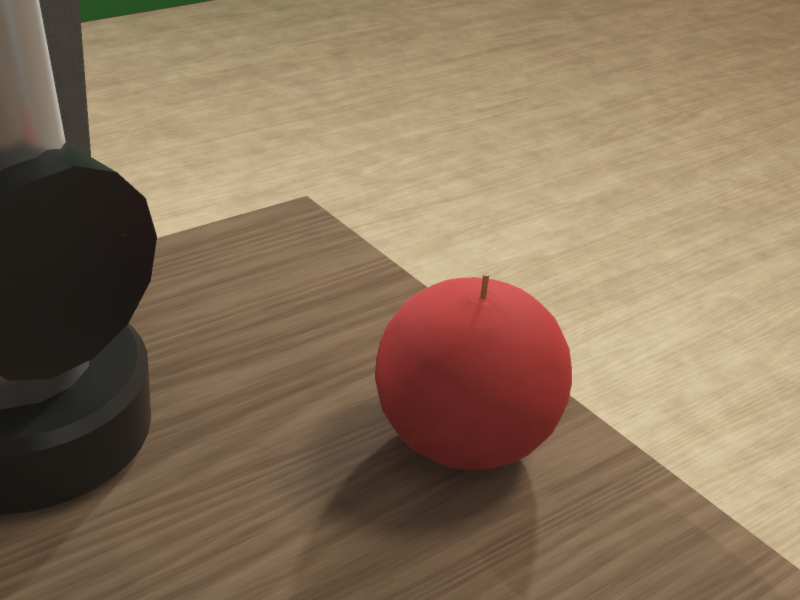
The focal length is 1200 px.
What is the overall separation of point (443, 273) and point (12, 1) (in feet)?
5.92

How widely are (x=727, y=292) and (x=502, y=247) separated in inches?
16.44

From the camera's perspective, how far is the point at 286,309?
22.07 inches

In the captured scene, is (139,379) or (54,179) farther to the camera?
(139,379)

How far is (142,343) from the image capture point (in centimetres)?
47.6

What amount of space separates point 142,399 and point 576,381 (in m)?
1.50

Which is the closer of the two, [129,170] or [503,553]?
[503,553]

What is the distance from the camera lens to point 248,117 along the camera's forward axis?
2.64 metres

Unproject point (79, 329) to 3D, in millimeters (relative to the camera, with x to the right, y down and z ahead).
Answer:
(-112, 10, 418)

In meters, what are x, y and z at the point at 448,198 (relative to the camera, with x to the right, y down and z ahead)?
(0.097, -0.203, 2.394)

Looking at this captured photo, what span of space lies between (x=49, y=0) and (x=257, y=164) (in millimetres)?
1613

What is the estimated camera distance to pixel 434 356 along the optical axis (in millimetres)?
437

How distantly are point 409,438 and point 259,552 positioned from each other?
0.231 feet

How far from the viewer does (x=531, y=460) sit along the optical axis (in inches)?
19.01

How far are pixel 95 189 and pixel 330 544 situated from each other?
152 mm

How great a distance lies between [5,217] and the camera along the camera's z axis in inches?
14.73

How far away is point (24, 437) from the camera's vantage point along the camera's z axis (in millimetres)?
420

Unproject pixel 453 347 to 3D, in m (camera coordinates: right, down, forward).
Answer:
(0.019, 0.017, 0.435)

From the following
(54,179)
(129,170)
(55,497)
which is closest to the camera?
(54,179)

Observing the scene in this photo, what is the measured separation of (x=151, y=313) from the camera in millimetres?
550

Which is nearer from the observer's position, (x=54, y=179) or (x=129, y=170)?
(x=54, y=179)

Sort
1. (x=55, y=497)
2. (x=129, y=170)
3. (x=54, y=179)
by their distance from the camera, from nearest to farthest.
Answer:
(x=54, y=179)
(x=55, y=497)
(x=129, y=170)

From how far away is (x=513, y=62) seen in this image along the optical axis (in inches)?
119.07
